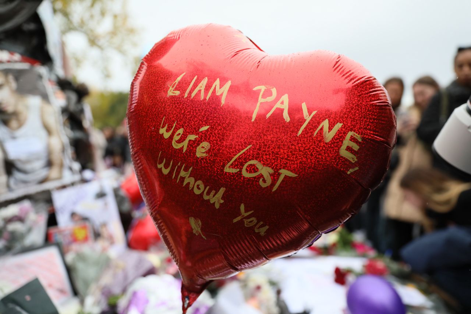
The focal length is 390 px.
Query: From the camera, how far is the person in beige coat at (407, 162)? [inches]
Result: I'd estimate 120.5 inches.
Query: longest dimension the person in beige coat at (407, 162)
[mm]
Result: It's 1500 millimetres long.
